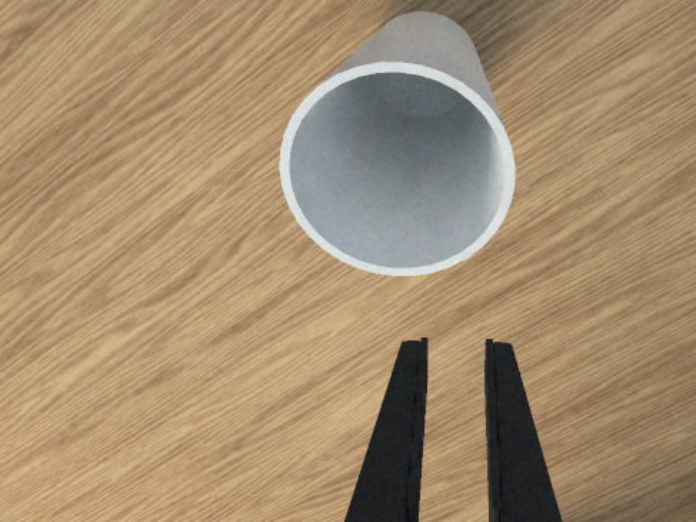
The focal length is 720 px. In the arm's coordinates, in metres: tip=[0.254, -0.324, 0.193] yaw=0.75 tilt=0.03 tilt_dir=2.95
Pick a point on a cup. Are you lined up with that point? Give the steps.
Cup: at (400, 152)
Spot straight below the gripper: (468, 72)
Gap right in the image ≈ -0.027 m
Gap up in the image ≈ -0.044 m
Image right, in the arm's axes = (cos(yaw), sin(yaw)) = (cos(0.75), sin(0.75)) = (0.732, 0.682)
Image up, in the arm's axes = (-sin(yaw), cos(yaw)) = (-0.682, 0.732)
Move = gap right * image right + gap up * image up = -0.027 * (0.732, 0.682) + (-0.044) * (-0.682, 0.732) = (0.010, -0.051) m
New position = tip + move = (0.254, -0.324) + (0.010, -0.051) = (0.264, -0.375) m
Length of the move = sqrt(0.010^2 + (-0.051)^2) = 0.052 m
Lined up (within 0.02 m)? 0.052 >= 0.02, so no
